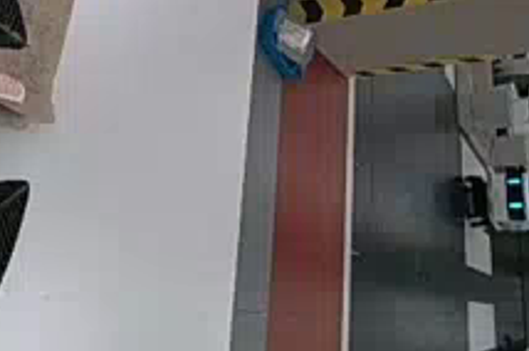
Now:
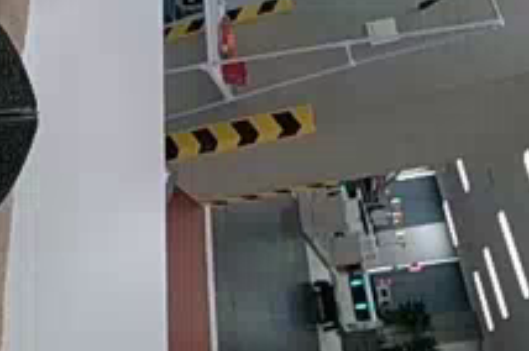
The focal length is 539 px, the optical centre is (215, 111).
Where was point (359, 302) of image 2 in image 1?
[514, 201]
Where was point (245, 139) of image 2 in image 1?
[392, 1]
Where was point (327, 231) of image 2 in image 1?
[488, 127]
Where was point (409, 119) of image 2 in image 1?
out of view
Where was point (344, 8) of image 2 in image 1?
out of view
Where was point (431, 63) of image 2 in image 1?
out of view
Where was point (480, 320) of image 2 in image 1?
out of view
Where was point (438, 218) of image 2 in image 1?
out of view
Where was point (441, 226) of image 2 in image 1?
out of view
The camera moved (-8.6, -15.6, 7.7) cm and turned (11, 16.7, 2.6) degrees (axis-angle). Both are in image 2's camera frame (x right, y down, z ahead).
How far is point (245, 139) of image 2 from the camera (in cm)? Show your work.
In image 1: (392, 1)
Lens distortion: small
Without the rotation = (392, 1) rotated by (-11, -16.7, -2.6) degrees = (224, 105)
Disparity in y = 105 - 139 = -34 px
Pixels from centre = 105 - 111 = -6 px
Depth = (focal length × move down - pixels from centre × move ahead) / disparity = (539 × (-15.6) - (-6) × 7.7) / (-34) = (-8408.4 - (-46.2)) / (-34) = -8362.2 / (-34) = 245.9 cm
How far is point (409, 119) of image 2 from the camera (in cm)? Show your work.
In image 1: out of view, so can't triangulate
Depth ≈ 236.3 cm
